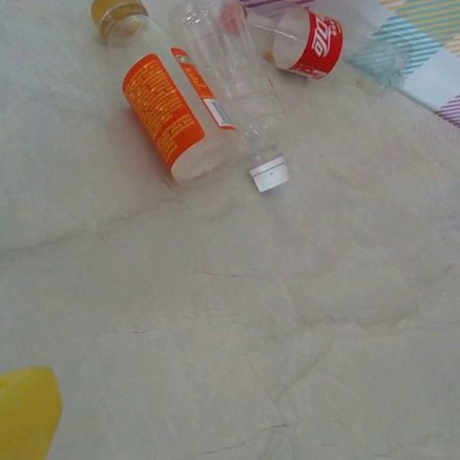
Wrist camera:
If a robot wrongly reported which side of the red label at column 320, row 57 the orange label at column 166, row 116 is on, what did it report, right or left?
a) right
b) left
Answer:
a
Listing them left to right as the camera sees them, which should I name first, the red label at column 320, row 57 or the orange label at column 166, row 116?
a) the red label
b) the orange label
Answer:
b
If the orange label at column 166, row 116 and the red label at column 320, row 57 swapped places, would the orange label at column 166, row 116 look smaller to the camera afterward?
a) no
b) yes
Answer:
b
